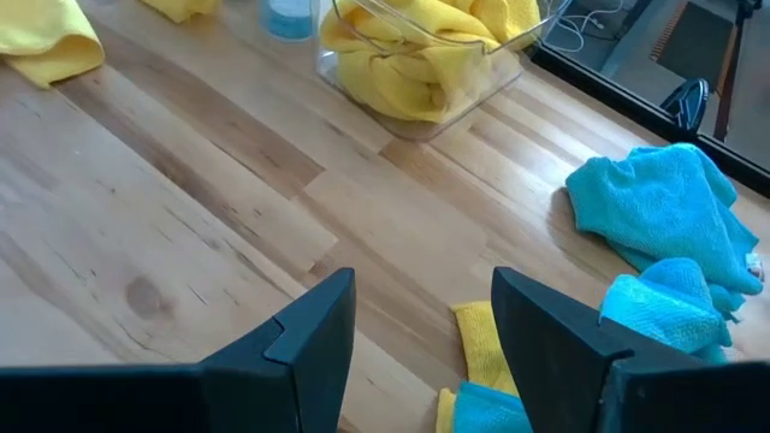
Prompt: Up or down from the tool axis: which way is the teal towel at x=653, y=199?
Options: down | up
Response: down

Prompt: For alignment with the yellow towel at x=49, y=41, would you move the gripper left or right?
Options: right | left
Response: left

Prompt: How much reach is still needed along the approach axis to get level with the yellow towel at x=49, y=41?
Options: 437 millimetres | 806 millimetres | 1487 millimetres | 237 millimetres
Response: 237 millimetres

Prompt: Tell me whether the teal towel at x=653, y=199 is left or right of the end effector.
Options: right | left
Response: right

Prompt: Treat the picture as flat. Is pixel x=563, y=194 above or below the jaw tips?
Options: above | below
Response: above

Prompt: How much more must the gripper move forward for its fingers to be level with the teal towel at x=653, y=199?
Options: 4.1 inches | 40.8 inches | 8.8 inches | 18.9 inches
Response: 8.8 inches

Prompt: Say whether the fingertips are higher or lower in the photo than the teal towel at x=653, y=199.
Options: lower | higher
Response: lower

